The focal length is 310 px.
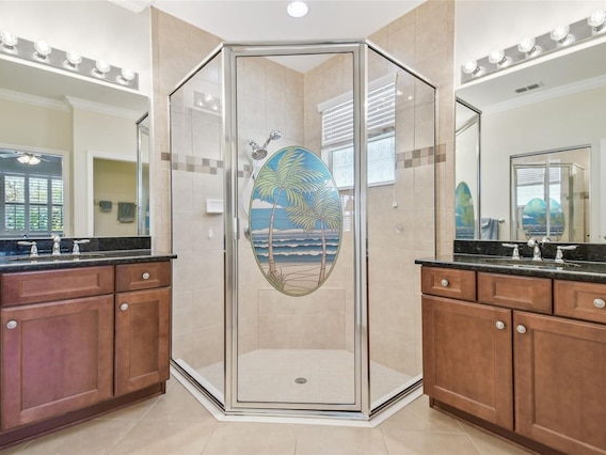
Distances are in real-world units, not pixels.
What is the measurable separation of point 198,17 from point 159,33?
0.32 meters

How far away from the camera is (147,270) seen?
176 centimetres

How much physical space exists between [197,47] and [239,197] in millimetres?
1479

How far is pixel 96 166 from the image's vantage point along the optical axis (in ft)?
6.57

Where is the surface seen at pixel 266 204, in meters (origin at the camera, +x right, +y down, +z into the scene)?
(-0.22, -0.14, 1.80)

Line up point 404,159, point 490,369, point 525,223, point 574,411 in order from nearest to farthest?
point 574,411
point 490,369
point 525,223
point 404,159

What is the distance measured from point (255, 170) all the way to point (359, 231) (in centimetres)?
70

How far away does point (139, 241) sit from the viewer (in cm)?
215

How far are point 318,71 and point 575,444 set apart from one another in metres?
2.52

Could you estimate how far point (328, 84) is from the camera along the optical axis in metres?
2.41

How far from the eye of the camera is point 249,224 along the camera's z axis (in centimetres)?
180

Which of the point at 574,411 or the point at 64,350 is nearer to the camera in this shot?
the point at 574,411

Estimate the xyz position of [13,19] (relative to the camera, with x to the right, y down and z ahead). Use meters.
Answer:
(-1.69, -1.21, 1.79)

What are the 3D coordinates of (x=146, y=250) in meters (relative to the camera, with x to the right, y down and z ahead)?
(-1.09, 0.16, 2.13)

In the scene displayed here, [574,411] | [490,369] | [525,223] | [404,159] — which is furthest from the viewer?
[404,159]

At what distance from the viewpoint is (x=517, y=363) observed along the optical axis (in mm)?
1363

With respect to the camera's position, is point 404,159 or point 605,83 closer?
point 605,83

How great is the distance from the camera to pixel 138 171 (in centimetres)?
212

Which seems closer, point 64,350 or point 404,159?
point 64,350

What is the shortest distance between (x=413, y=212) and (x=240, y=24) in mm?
1951

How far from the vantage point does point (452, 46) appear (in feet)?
6.57

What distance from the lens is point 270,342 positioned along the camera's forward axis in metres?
2.24

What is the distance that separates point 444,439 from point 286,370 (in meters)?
1.03
